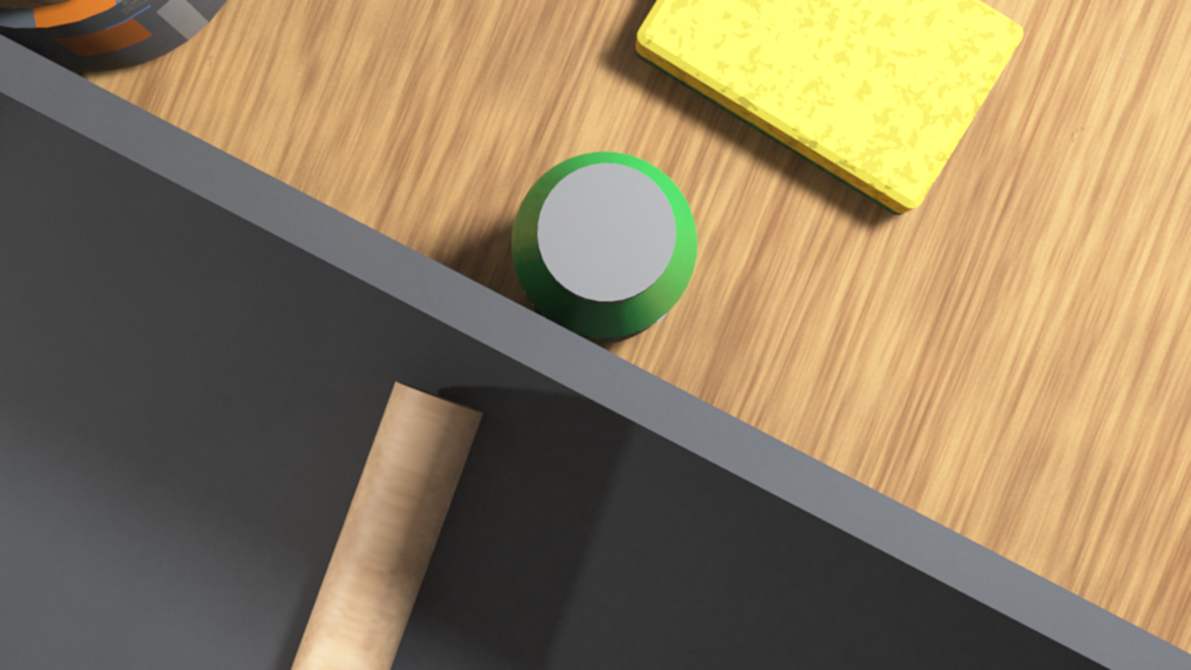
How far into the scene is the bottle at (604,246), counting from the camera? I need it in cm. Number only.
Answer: 45.6
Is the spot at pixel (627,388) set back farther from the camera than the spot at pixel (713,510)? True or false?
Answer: false
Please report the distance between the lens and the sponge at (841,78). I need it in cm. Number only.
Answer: 55.9
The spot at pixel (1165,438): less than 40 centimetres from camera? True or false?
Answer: false
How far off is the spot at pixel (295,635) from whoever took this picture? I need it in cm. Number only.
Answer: 57.9
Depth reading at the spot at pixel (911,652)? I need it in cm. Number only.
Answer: 58.0
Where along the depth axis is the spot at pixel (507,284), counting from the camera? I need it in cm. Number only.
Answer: 58.5
